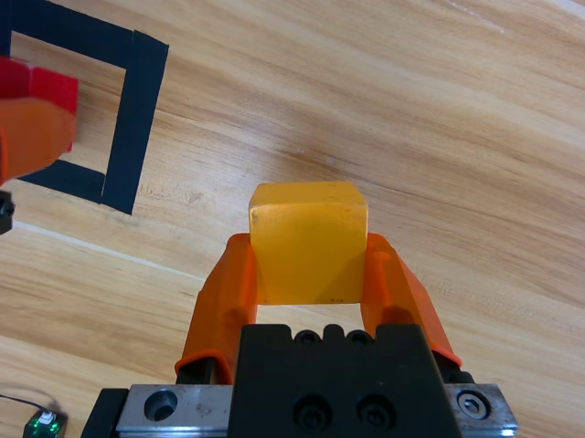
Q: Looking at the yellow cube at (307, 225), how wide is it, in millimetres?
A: 41 millimetres, roughly.
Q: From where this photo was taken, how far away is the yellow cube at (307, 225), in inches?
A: About 4.9 inches.
